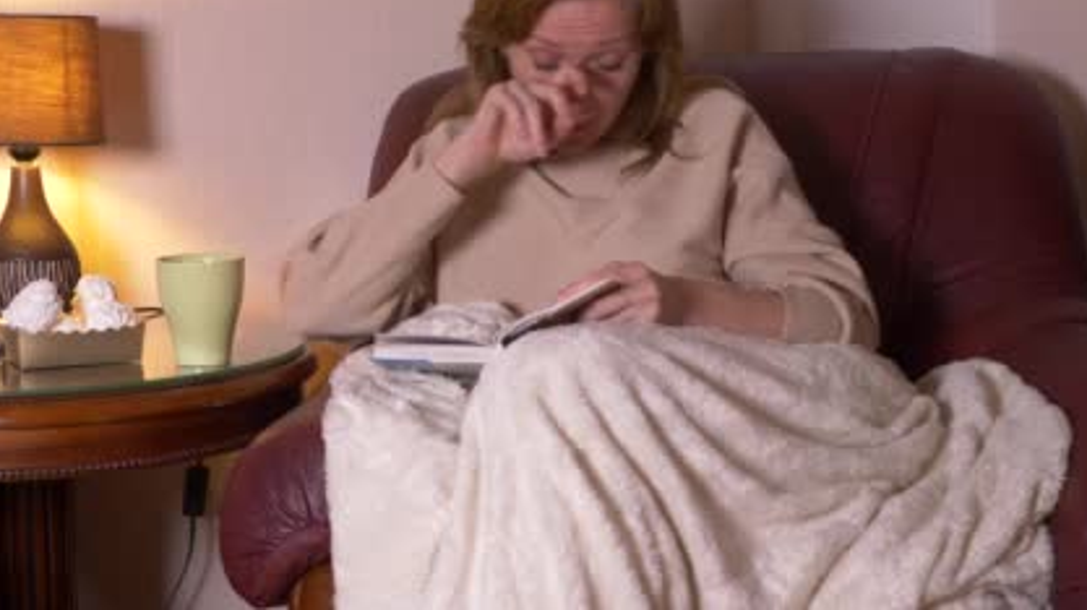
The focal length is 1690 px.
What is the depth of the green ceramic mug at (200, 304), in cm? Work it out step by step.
Opposite edges: (202, 252), (202, 370)
Actual size ≈ 13.1 cm
Size in pixels = 370 - 252 = 118 px
Distance = focal length × actual size / size in pixels = 1690 × 13.1 / 118 = 187.6 cm
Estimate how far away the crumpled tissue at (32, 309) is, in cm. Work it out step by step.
Opposite edges: (1, 312), (64, 312)
Actual size ≈ 6.8 cm
Size in pixels = 64 - 1 = 63 px
Distance = focal length × actual size / size in pixels = 1690 × 6.8 / 63 = 182.4 cm
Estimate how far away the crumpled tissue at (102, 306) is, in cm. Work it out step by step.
Opposite edges: (76, 313), (137, 313)
Actual size ≈ 6.8 cm
Size in pixels = 137 - 76 = 61 px
Distance = focal length × actual size / size in pixels = 1690 × 6.8 / 61 = 188.4 cm
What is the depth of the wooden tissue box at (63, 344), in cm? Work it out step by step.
Opposite edges: (4, 348), (143, 344)
Actual size ≈ 15.3 cm
Size in pixels = √((143 - 4)² + (348 - 344)²) = 139 px
Distance = focal length × actual size / size in pixels = 1690 × 15.3 / 139 = 186.0 cm
